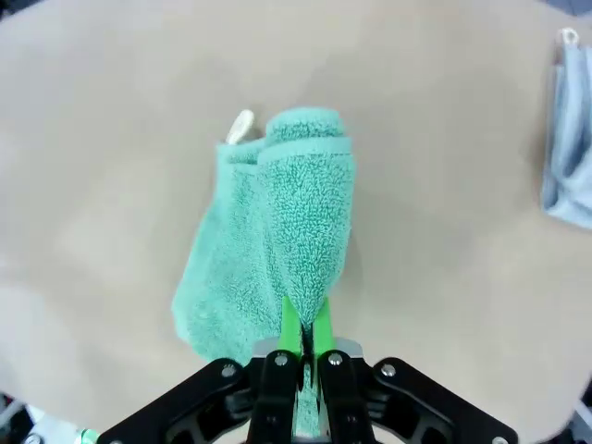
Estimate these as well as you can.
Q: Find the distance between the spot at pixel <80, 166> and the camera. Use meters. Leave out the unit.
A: 0.29
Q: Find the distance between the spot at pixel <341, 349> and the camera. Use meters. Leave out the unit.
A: 0.11
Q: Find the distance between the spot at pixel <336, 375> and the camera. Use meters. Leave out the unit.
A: 0.09
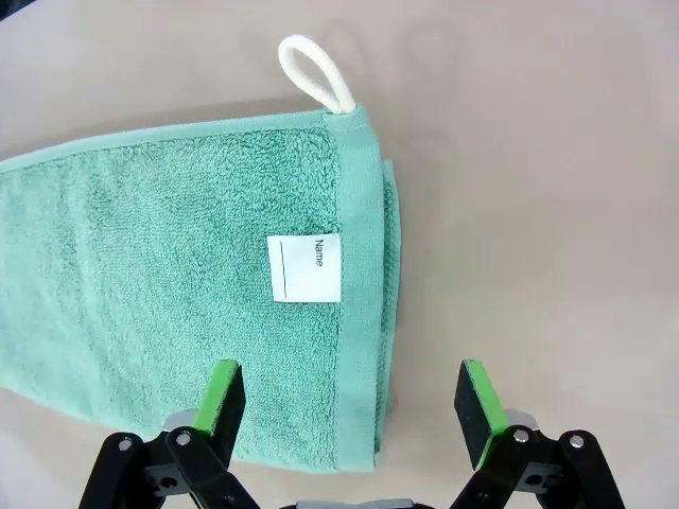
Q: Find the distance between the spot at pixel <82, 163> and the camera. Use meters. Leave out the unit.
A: 0.17
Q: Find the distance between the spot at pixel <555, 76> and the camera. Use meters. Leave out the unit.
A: 0.14
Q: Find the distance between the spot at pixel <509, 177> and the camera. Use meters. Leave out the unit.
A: 0.16
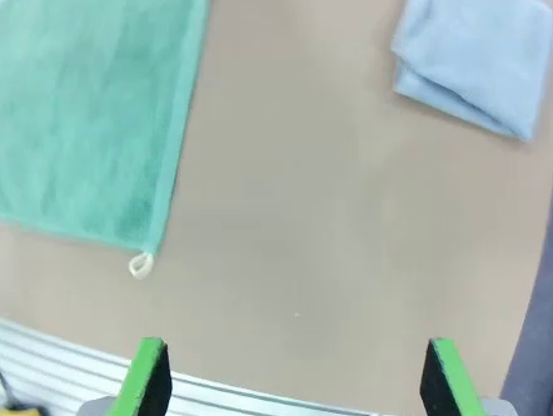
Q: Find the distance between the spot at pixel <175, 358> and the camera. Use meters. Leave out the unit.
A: 0.51
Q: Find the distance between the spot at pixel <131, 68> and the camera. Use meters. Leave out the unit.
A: 0.50
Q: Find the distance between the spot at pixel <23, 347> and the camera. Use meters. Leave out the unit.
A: 0.67
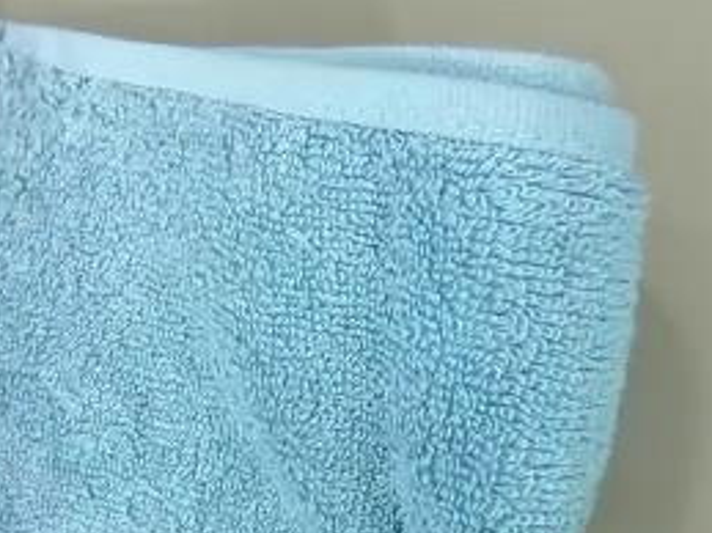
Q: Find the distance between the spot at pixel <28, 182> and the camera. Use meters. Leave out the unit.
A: 0.15
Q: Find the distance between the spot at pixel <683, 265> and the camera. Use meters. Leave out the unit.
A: 0.19
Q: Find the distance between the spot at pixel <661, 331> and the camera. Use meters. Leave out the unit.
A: 0.19
